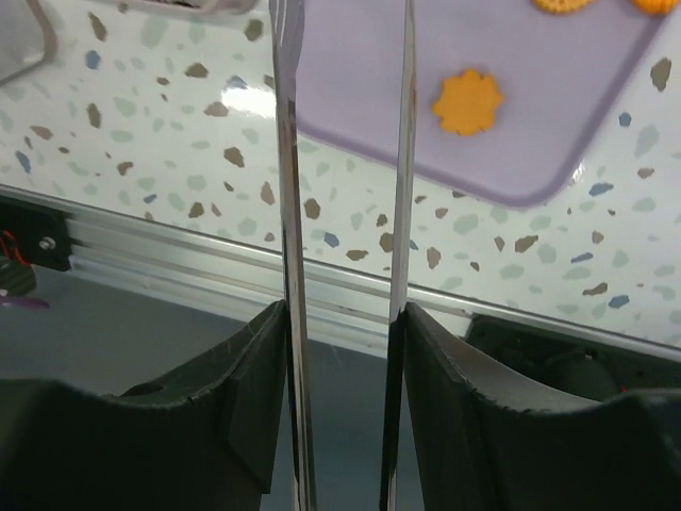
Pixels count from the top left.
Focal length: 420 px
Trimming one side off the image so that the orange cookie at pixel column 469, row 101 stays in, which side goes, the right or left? left
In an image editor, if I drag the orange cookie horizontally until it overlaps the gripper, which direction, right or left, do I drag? left
